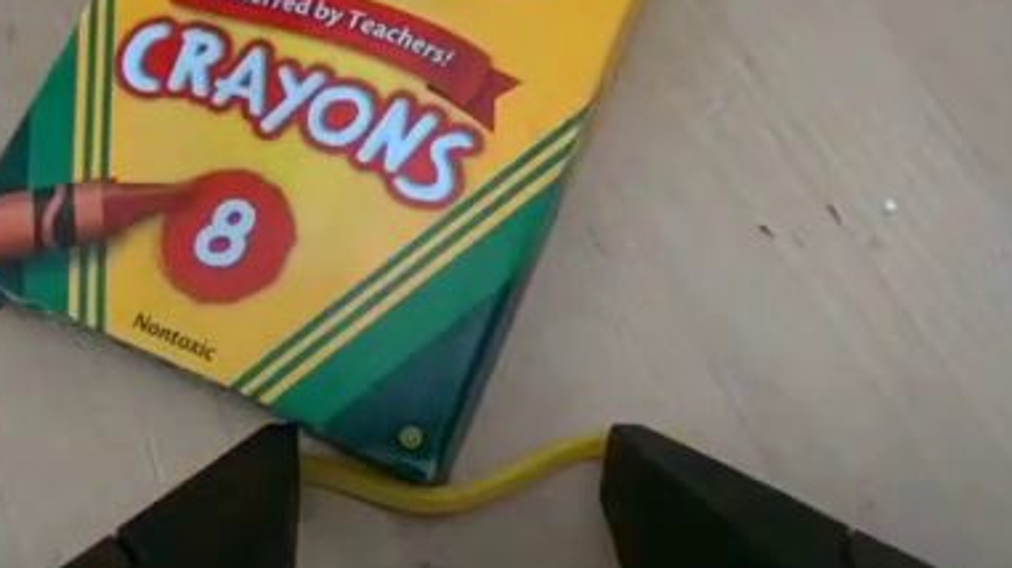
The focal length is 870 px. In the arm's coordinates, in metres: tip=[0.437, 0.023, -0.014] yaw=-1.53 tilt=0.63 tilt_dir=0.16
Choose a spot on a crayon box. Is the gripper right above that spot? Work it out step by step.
Crayon box: pixel (333, 136)
Going straight down, the gripper lands at: (467, 464)
Error right in the image ≈ -0.016 m
Error up in the image ≈ 0.041 m
Image right, in the arm's axes = (cos(yaw), sin(yaw)) = (cos(-1.53), sin(-1.53)) = (0.041, -0.999)
Image up, in the arm's axes = (-sin(yaw), cos(yaw)) = (0.999, 0.041)
Move = error right · image right + error up · image up = -0.016 · (0.041, -0.999) + 0.041 · (0.999, 0.041) = (0.040, 0.018) m
Goal = tip + move = (0.437, 0.023) + (0.040, 0.018) = (0.477, 0.041) m
Distance to move = √(0.040² + 0.018²) = 0.044 m
Lined up (within 0.02 m)? 0.044 ≥ 0.02, so no
